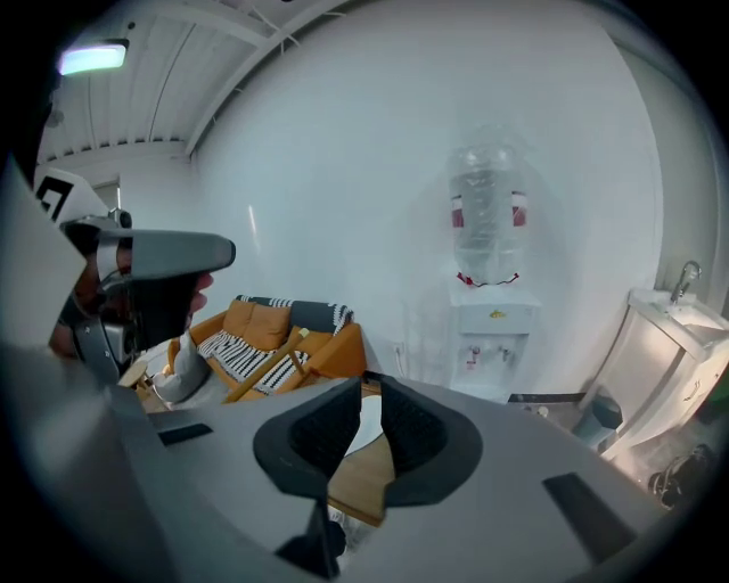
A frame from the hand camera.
the white slipper located at (367, 430) camera distance	32.9 centimetres.
sensor-to-pixel (245, 173) distance	109.1 centimetres.
front-most of pixel (234, 277), pixel (287, 294)	Pixel (287, 294).
